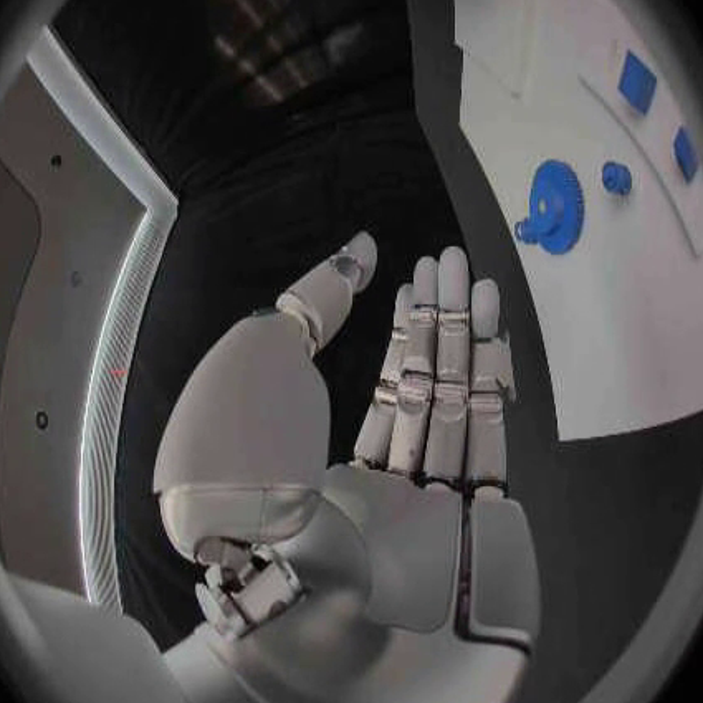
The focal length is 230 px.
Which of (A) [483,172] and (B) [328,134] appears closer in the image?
(A) [483,172]

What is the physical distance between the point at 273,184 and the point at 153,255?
103.2 cm

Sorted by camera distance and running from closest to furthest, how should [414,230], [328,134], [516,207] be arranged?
[516,207], [414,230], [328,134]

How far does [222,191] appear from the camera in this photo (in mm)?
1190

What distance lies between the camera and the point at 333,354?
0.72 meters

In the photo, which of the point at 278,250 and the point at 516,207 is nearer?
the point at 516,207

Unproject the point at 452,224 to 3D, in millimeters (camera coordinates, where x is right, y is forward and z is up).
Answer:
(370, 725, 367)

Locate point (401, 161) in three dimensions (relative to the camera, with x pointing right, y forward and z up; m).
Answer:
(0.228, 0.856, 0.676)

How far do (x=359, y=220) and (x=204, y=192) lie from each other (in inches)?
51.27

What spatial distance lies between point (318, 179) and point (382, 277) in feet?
1.86

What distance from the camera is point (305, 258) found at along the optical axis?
2.760ft

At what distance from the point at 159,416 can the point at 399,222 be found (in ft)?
4.28

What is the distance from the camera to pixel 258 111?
101.1 centimetres

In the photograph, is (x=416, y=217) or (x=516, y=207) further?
(x=416, y=217)

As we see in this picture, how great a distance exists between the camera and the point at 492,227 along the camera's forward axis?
240 mm

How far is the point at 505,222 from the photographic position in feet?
0.67

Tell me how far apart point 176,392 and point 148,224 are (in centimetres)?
113.4

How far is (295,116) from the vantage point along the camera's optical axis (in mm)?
1090

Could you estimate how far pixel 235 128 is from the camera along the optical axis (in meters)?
1.06

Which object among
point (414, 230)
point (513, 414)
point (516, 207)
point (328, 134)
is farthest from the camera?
point (328, 134)

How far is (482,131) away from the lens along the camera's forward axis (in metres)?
0.19

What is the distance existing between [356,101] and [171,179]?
1.46 metres

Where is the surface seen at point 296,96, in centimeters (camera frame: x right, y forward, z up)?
(-31.4, 98.0, 121.2)
